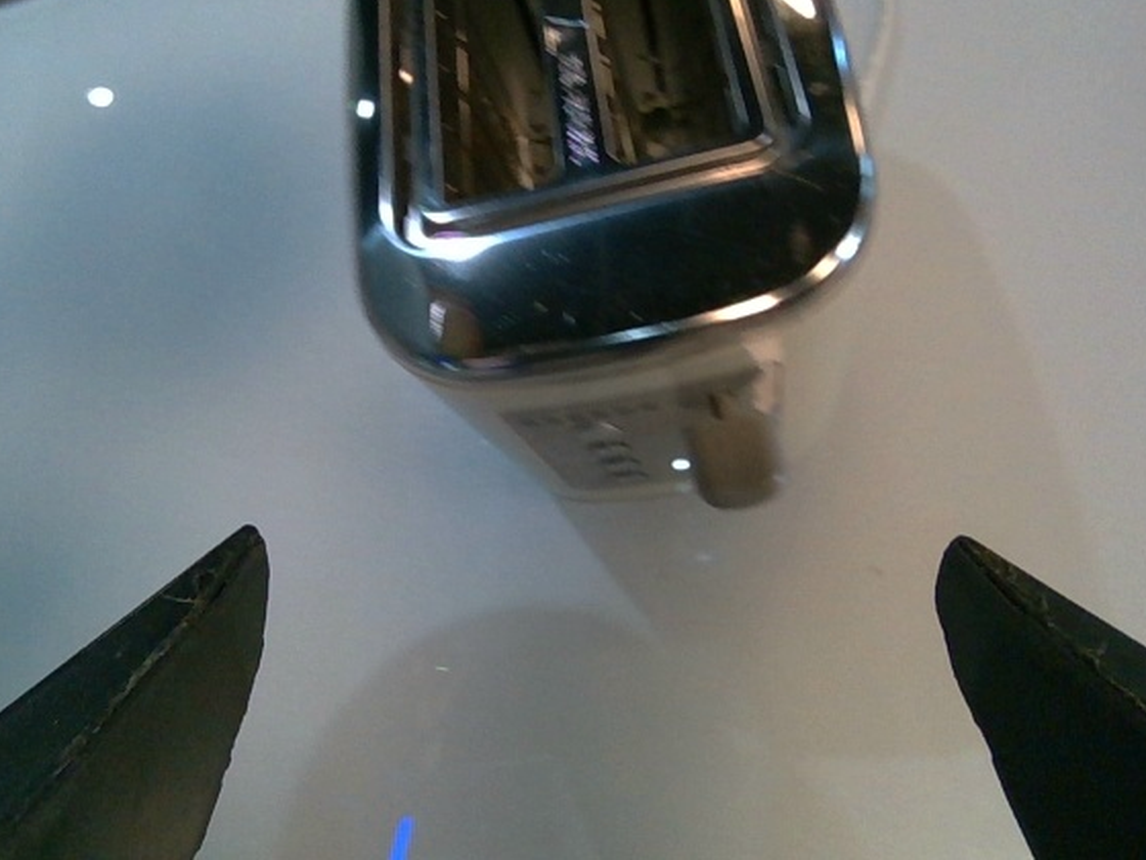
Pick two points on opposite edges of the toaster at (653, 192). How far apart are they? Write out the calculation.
Actual size: about 15.5 cm
Opposite edges: (355, 192), (870, 192)
Apparent size = 870 - 355 = 515 px
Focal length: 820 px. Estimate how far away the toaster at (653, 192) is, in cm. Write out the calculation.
Depth = focal length * actual size / apparent size = 820 * 15.5 / 515 = 24.7 cm
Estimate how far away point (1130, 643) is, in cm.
7.9
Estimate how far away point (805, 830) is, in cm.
32.8
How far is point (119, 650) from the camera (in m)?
0.08
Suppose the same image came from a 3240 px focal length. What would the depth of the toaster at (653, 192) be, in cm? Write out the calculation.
Depth = focal length * actual size / apparent size = 3240 * 15.5 / 515 = 97.5 cm
